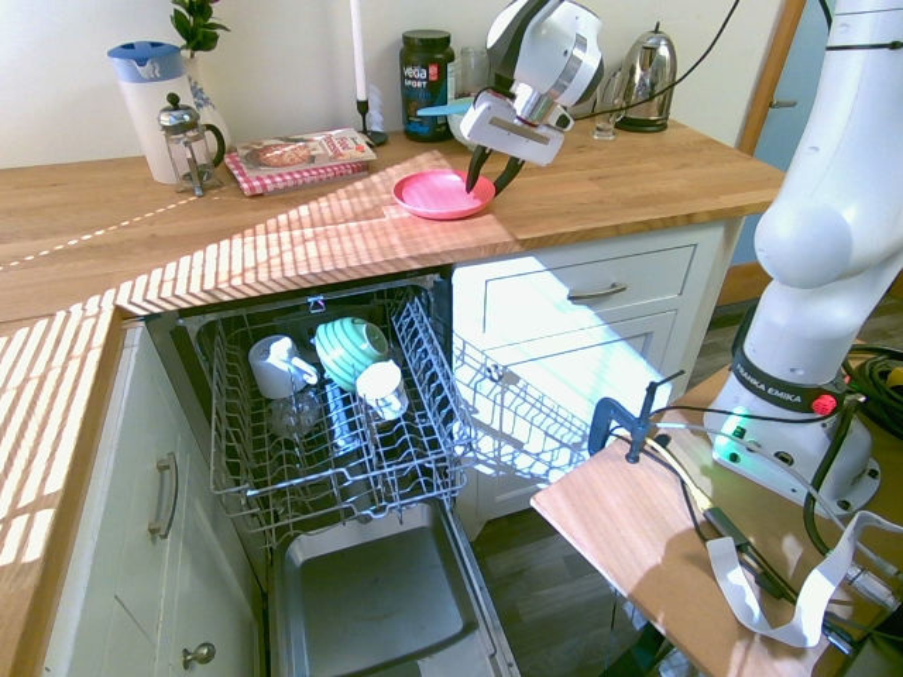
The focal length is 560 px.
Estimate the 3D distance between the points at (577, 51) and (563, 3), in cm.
11.8
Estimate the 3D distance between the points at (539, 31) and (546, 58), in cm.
3.6
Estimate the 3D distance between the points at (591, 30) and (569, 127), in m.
0.177
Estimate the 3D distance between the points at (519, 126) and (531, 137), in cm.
3.5
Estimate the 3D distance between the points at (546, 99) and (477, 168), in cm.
16.6
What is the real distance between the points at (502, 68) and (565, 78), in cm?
9.2
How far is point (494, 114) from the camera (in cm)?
93.7
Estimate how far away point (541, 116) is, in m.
0.938
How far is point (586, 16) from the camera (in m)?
0.840
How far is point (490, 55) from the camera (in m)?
0.813
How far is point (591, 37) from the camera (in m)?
0.825
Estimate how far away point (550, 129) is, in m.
0.982
